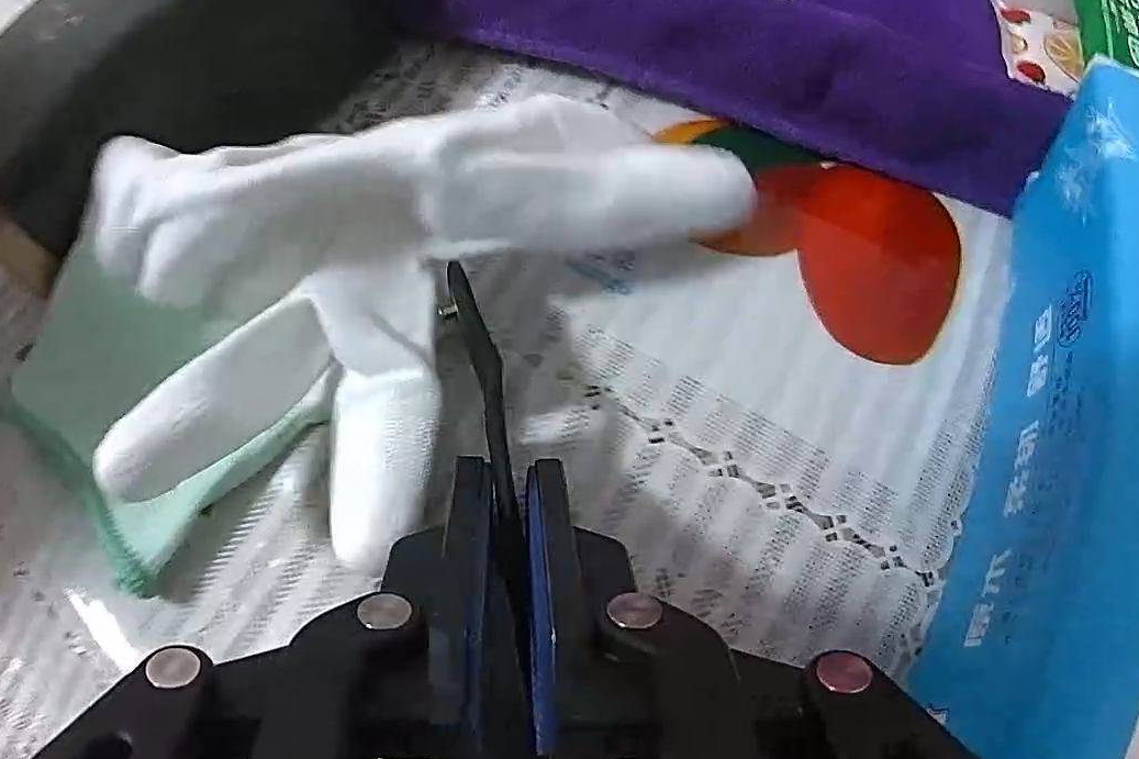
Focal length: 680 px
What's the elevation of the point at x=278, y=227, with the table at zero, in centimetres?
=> 3.9 cm
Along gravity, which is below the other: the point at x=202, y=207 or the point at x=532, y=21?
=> the point at x=532, y=21
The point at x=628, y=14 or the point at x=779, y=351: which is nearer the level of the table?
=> the point at x=779, y=351
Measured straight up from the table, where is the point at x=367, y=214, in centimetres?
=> 3.6 cm
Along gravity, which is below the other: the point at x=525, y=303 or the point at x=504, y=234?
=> the point at x=525, y=303
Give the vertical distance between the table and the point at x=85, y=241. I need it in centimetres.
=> 3.8 cm
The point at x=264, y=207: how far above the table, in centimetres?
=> 4.4 cm
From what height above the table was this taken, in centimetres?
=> 13.1 cm
